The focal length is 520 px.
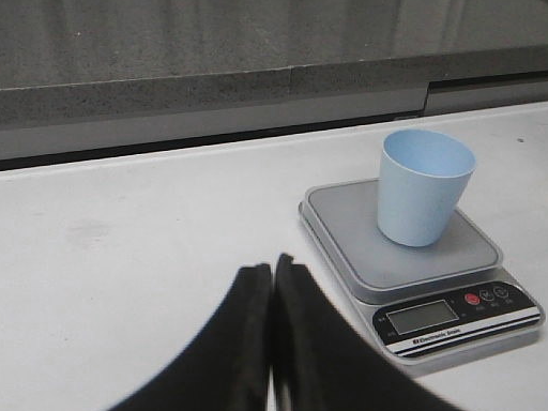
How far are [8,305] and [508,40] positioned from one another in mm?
713

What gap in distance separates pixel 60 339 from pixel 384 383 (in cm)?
38.7

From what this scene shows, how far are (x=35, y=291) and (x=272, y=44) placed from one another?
1.364 ft

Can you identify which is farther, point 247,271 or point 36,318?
point 36,318

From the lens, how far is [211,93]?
0.603 metres

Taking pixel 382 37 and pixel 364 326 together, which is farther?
pixel 382 37

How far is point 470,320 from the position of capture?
42.2 centimetres

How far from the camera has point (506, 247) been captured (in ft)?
1.740

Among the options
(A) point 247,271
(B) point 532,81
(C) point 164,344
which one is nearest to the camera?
(A) point 247,271

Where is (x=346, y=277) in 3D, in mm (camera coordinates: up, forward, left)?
(-60, 443, -60)

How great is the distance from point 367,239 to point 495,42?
43.9 centimetres

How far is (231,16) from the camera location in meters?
0.766

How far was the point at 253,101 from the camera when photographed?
2.102 ft

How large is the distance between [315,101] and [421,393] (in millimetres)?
627

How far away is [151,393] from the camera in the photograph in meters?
0.070

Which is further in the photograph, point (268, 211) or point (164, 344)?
point (268, 211)

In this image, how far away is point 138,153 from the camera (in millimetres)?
632

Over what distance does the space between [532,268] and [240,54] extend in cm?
40.2

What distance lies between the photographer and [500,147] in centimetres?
69.4

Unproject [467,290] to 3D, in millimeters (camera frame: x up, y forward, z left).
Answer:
(-71, 449, -162)

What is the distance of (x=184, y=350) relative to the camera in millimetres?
84

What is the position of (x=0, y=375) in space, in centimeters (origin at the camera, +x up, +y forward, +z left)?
(-12.0, 38.1, 19.4)

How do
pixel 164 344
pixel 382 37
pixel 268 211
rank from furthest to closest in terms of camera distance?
pixel 382 37, pixel 268 211, pixel 164 344
